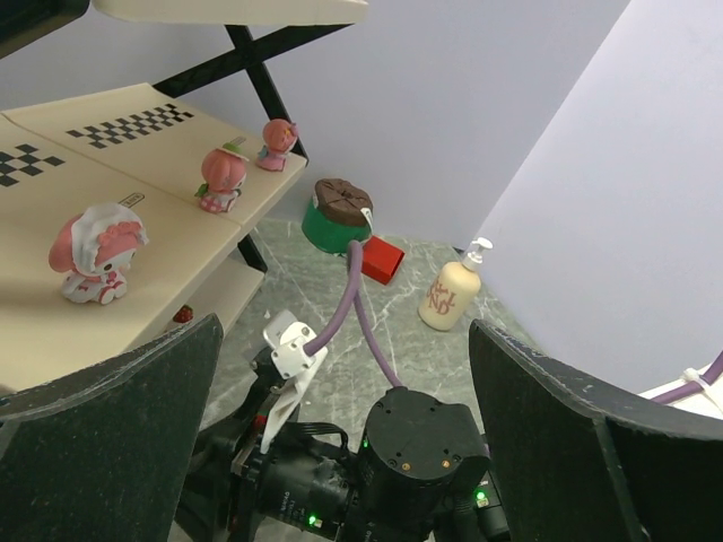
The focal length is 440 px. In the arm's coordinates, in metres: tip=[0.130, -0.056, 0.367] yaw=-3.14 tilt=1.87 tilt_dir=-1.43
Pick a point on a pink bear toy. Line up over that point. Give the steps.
Pink bear toy: at (96, 245)
Going straight down, the gripper lands at: (239, 513)
Error right in the picture ≈ -0.122 m
Error up in the picture ≈ 0.100 m
Picture right, in the arm's axes = (cos(yaw), sin(yaw)) = (cos(-3.14), sin(-3.14)) = (-1.000, -0.002)
Picture up, in the arm's axes = (-sin(yaw), cos(yaw)) = (0.002, -1.000)
Move = error right * picture right + error up * picture up = -0.122 * (-1.000, -0.002) + 0.100 * (0.002, -1.000) = (0.122, -0.100) m
New position = tip + move = (0.130, -0.056) + (0.122, -0.100) = (0.252, -0.156) m
Distance to move = sqrt(0.122^2 + (-0.100)^2) = 0.158 m
Lined up to begin with (within 0.02 m)? 0.158 >= 0.02, so no
